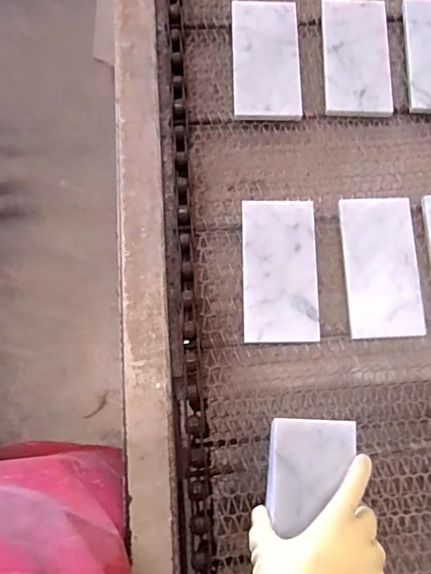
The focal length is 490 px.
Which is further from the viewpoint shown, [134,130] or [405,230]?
[134,130]

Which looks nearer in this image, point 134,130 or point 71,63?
point 134,130

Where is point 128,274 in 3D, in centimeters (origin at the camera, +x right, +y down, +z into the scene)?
(-9.0, -1.1, 53.9)

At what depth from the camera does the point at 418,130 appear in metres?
0.600

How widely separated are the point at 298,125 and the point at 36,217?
1050 millimetres

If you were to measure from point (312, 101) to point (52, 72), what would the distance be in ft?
4.343

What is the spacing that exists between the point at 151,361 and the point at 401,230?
11.97 inches

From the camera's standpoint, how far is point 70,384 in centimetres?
130.3

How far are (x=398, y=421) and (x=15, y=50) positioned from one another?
1.679 m

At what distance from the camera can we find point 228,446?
0.496m

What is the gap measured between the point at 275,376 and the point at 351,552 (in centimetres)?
19.1

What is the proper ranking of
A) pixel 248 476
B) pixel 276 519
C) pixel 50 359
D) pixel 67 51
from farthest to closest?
pixel 67 51
pixel 50 359
pixel 248 476
pixel 276 519

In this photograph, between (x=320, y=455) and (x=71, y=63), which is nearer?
(x=320, y=455)

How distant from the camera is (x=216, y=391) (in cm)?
51.4

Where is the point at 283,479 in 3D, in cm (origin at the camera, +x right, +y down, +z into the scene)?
(6.5, 18.1, 44.4)

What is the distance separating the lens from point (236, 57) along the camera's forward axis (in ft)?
1.997

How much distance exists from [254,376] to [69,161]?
1.149 metres

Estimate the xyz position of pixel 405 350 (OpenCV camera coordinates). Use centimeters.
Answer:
(21.4, 7.2, 53.0)

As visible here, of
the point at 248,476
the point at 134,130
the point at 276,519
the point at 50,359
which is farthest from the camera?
the point at 50,359

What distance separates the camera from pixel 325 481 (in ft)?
1.439

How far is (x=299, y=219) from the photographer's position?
21.18 inches

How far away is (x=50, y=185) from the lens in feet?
4.827

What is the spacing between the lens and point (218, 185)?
57.6cm
